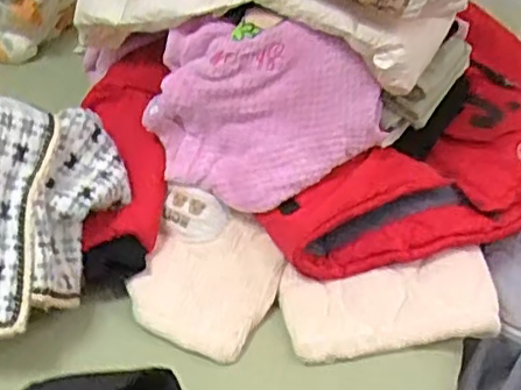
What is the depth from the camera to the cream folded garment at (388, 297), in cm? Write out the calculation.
Edge pixels: (282, 317), (497, 296)
True size across the line of sight: about 26.8 cm
Size in pixels = sqrt((497 - 282)^2 + (317 - 296)^2) = 216 px
Focal length: about 700 px
Depth = focal length * true size / size in pixels = 700 * 26.8 / 216 = 86.9 cm
